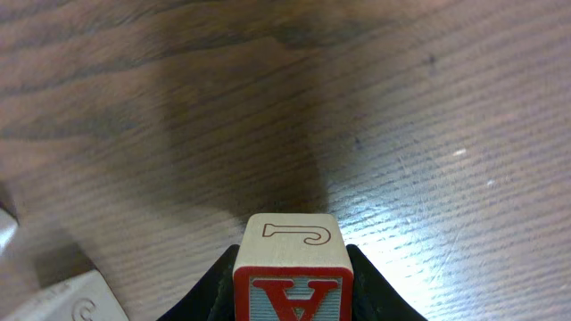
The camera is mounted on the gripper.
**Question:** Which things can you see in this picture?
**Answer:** I can see a block with a red front and a pale top held by dark gripper fingers, parts of two whitish objects at the left, and a wooden surface.

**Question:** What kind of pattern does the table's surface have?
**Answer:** It has a wood grain pattern with streaks and small flecks running across it.

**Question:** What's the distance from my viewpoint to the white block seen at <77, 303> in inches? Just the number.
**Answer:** 4.3

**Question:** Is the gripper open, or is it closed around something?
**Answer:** It is closed around a small block.

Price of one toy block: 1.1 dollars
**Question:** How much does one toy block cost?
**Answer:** One toy block costs 1.1 dollars.

